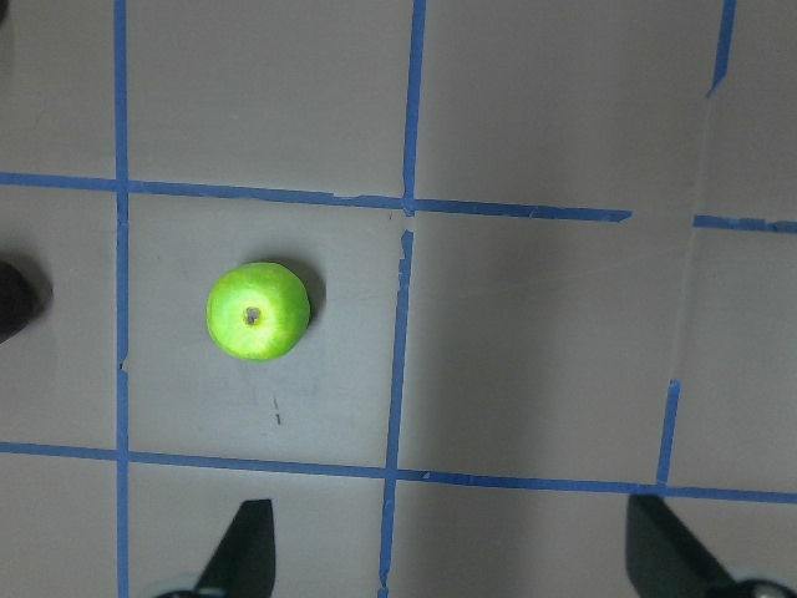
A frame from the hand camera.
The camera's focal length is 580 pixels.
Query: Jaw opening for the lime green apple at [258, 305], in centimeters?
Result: 7.6
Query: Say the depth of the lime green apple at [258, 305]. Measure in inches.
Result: 16.7
